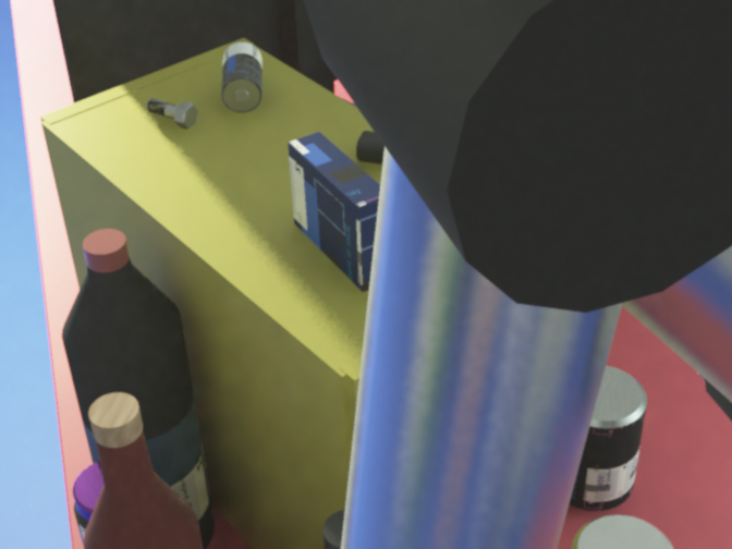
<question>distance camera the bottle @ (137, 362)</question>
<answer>approx. 859mm</answer>
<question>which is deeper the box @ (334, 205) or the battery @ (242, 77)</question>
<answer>the battery</answer>
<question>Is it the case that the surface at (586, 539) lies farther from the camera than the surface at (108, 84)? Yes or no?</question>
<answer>no</answer>
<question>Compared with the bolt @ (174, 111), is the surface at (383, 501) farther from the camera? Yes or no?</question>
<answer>no</answer>
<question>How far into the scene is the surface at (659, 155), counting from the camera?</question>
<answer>approx. 290mm</answer>
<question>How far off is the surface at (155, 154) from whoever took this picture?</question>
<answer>approx. 947mm</answer>
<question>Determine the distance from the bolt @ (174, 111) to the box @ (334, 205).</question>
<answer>approx. 239mm</answer>
